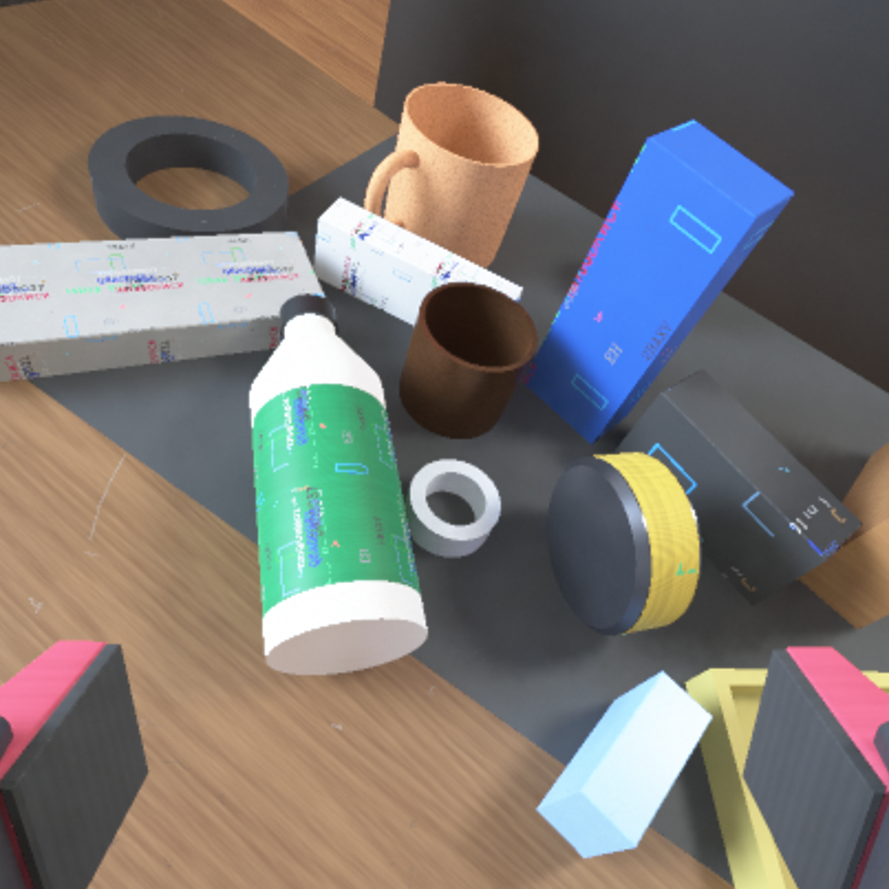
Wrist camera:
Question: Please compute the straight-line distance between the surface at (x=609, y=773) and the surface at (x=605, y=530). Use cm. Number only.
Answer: 10.0

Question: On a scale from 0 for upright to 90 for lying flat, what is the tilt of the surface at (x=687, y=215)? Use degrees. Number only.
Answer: 0

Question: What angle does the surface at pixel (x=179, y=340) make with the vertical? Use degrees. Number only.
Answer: 0

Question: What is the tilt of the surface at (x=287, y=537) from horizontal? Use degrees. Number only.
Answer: 44

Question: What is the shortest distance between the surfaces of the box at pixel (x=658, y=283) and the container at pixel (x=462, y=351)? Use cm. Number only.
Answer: 1.8

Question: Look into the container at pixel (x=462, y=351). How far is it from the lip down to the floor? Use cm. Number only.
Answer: 5.5

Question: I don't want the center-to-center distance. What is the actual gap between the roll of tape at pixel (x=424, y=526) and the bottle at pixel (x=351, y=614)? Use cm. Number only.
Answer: 1.1

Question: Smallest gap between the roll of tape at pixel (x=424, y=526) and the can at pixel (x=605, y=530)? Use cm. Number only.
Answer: 2.5

